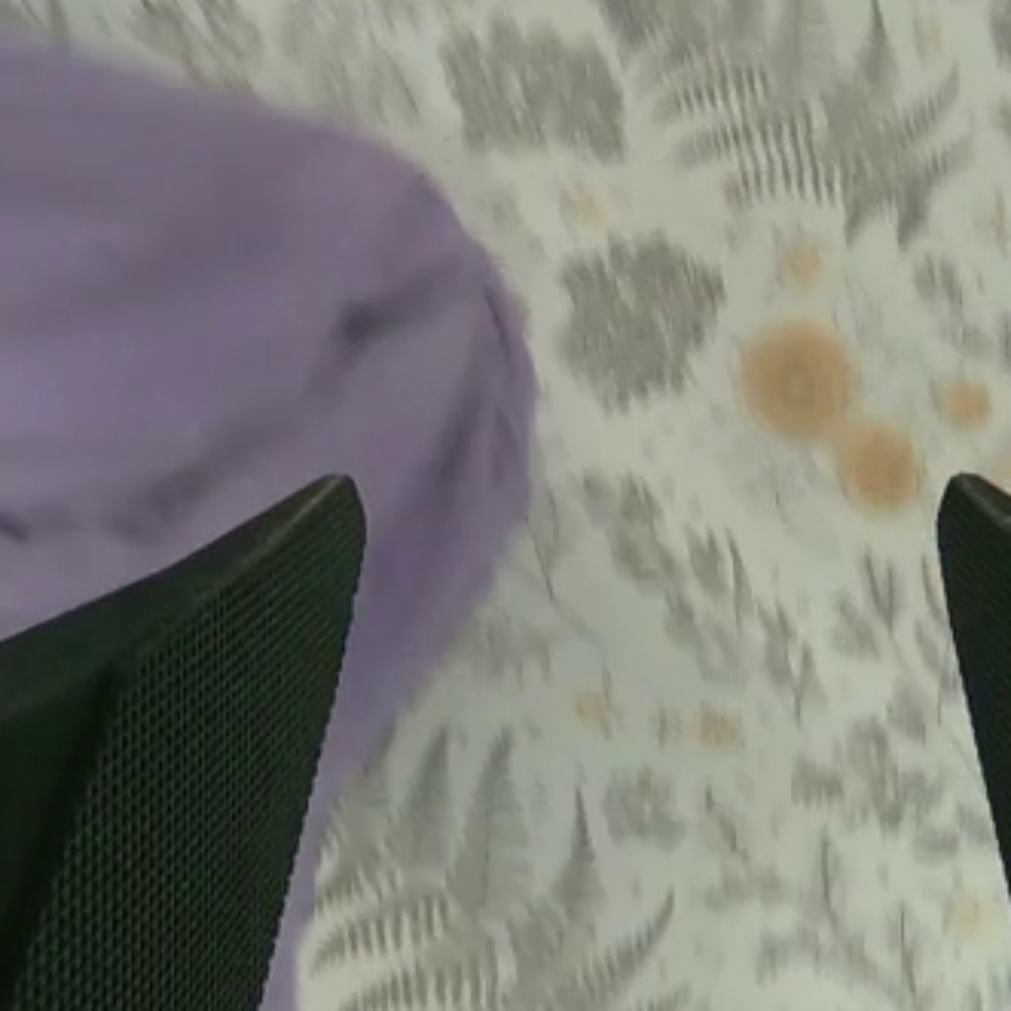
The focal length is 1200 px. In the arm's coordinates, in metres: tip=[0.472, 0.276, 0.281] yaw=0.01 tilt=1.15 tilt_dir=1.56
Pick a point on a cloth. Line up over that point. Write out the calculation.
Cloth: at (68, 303)
Where the gripper would land: (619, 614)
Offset right in the picture ≈ -0.172 m
Offset up in the picture ≈ 0.091 m
Picture right, in the arm's axes = (cos(yaw), sin(yaw)) = (cos(0.01), sin(0.01)) = (1.000, 0.010)
Picture up, in the arm's axes = (-sin(yaw), cos(yaw)) = (-0.010, 1.000)
Move = offset right * picture right + offset up * picture up = -0.172 * (1.000, 0.010) + 0.091 * (-0.010, 1.000) = (-0.173, 0.089) m
Target = tip + move = (0.472, 0.276) + (-0.173, 0.089) = (0.299, 0.365) m
Length of the move = sqrt((-0.173)^2 + 0.089^2) = 0.195 m
Lined up to begin with (within 0.02 m)? 0.195 >= 0.02, so no
